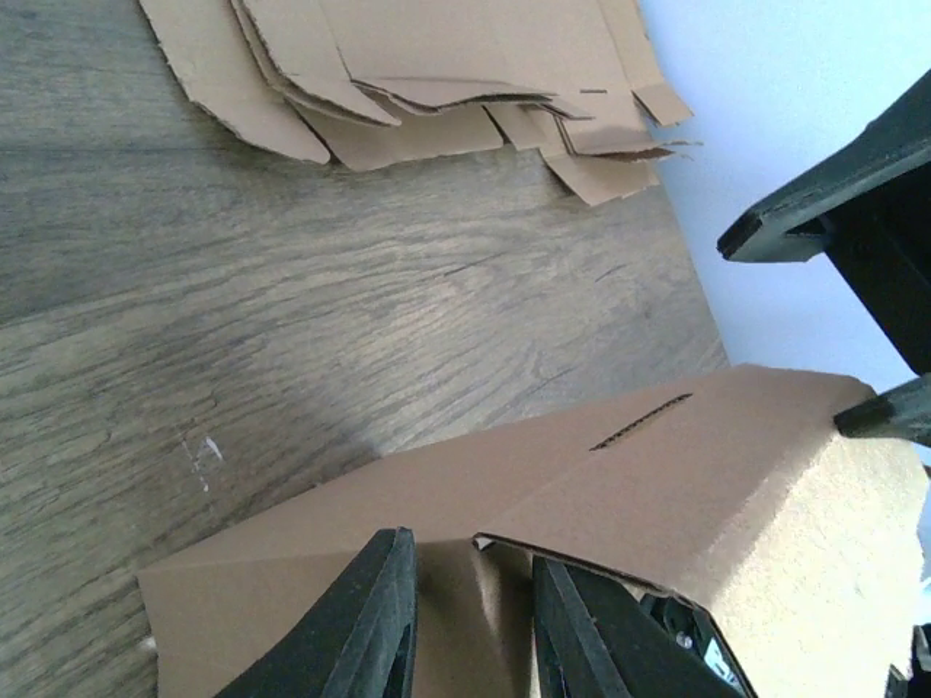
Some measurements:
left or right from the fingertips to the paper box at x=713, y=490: right
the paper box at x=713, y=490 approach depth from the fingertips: 6 mm
